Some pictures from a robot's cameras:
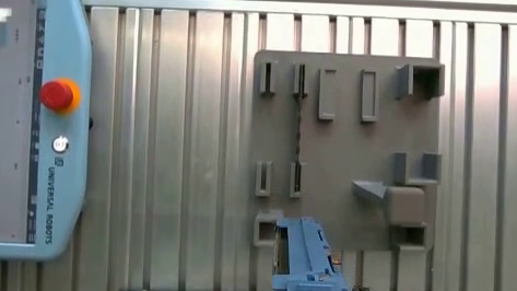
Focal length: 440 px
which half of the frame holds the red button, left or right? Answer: left
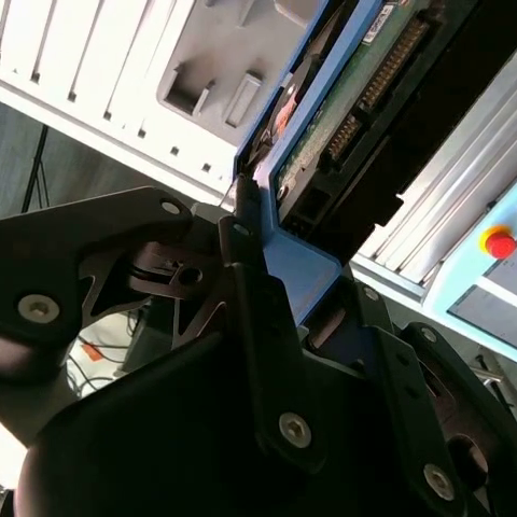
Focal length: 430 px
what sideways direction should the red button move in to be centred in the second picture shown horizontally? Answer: left
